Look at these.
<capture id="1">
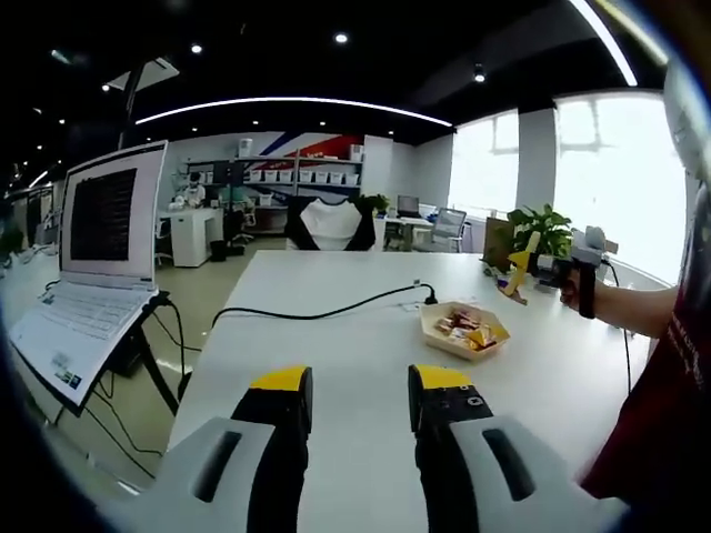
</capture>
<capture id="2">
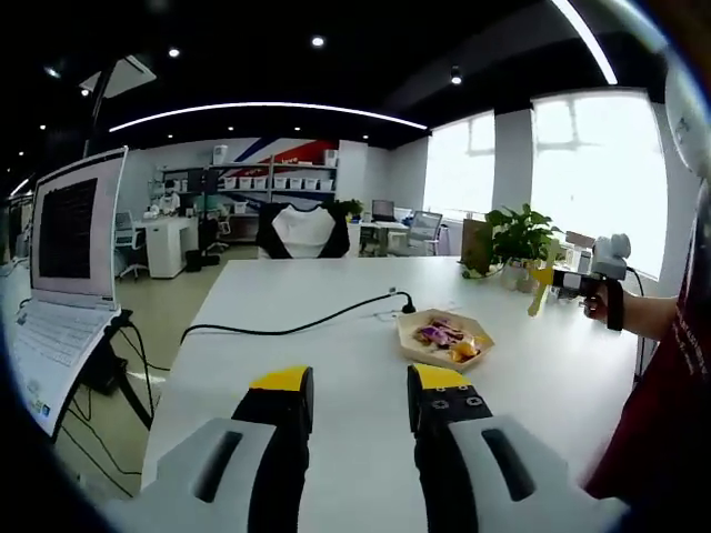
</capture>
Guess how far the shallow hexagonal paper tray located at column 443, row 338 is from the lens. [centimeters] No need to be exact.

42 centimetres

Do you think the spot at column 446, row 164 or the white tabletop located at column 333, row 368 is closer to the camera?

the white tabletop located at column 333, row 368

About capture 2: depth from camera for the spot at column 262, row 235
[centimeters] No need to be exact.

102 centimetres

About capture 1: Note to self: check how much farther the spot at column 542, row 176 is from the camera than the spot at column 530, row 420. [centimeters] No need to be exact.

177 centimetres

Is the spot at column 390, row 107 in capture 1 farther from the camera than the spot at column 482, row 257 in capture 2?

yes

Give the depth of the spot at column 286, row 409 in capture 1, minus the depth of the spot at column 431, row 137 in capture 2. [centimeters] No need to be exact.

-374 centimetres

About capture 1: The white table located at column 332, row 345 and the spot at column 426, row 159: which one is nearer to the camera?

the white table located at column 332, row 345

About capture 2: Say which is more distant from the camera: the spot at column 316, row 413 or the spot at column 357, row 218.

the spot at column 357, row 218

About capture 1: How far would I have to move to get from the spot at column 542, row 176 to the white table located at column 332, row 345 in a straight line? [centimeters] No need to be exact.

292 centimetres

